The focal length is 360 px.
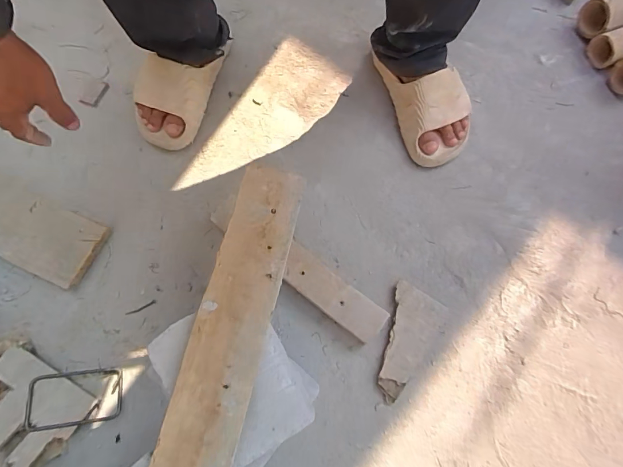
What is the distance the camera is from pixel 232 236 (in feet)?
1.471

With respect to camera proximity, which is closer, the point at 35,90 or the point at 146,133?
the point at 35,90

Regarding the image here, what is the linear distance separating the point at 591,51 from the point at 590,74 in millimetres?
43

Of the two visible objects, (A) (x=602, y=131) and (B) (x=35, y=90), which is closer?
(B) (x=35, y=90)

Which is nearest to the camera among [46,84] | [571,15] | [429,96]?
[46,84]

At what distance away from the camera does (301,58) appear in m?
0.722

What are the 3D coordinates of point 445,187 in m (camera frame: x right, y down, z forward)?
(0.237, -0.082, 0.637)

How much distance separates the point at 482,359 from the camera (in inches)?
21.87

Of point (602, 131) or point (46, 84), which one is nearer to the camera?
point (46, 84)

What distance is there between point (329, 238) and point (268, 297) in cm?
21.7

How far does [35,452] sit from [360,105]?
743 mm

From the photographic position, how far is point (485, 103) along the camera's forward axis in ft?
2.263

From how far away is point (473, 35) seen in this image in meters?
0.768

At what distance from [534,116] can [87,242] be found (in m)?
0.839

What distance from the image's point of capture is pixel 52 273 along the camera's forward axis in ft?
1.927

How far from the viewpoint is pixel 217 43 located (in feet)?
2.196

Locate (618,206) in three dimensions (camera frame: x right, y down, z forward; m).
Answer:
(0.534, -0.047, 0.617)

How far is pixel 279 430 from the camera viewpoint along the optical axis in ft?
1.332

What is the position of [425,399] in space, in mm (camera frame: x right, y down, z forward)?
(172, 251, 542)

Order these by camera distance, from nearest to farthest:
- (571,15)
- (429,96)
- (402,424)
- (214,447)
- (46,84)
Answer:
(214,447), (46,84), (402,424), (429,96), (571,15)

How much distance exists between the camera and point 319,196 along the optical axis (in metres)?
0.645

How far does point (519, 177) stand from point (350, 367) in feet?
1.473

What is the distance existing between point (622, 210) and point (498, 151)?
0.760 ft
